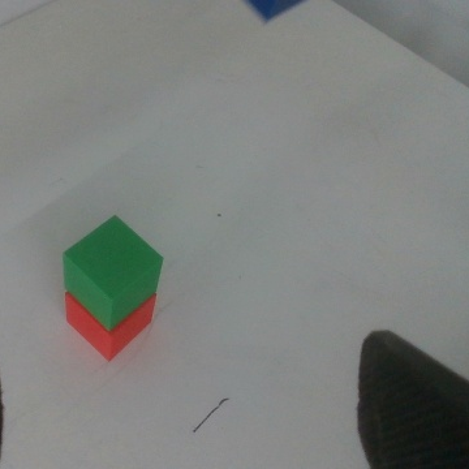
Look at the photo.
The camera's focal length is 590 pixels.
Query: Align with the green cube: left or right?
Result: left
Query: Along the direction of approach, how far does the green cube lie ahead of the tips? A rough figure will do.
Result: 263 mm
